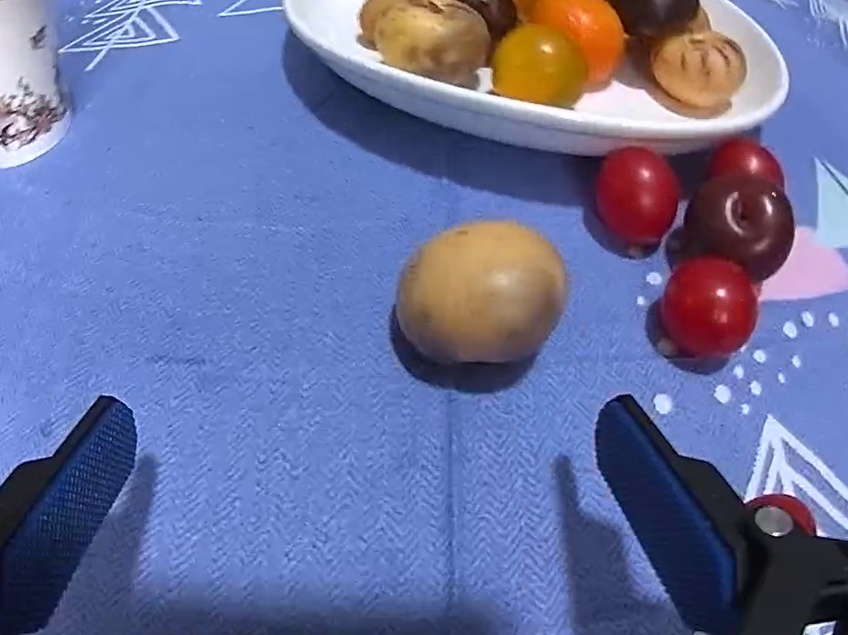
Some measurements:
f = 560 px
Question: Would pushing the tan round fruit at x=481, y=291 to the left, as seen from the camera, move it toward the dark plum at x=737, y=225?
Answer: no

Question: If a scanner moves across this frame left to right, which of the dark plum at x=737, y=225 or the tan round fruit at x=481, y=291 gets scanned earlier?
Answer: the tan round fruit

